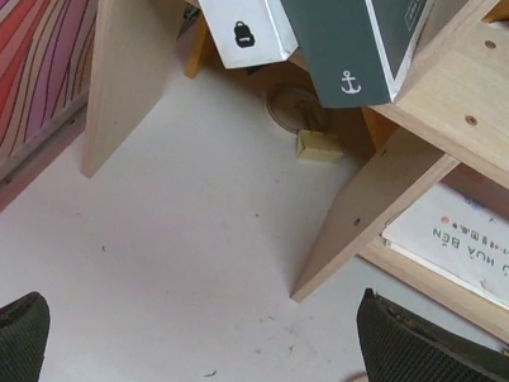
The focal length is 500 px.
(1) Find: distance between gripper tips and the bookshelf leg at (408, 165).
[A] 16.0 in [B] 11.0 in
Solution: B
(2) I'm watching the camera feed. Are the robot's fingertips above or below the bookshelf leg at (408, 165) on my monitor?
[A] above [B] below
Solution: B
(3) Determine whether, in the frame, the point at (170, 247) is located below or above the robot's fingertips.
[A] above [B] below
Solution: A
